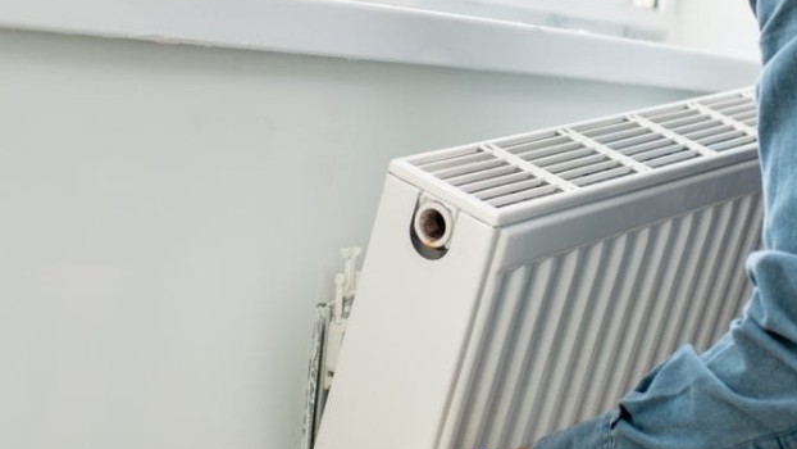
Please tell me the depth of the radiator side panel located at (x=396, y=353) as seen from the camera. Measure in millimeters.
1378 millimeters.

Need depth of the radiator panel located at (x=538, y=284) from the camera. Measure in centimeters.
136.5 centimeters.

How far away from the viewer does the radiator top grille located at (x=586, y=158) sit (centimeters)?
142.5 centimeters.

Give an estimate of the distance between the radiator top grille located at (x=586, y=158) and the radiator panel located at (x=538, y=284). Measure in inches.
4.9 inches.

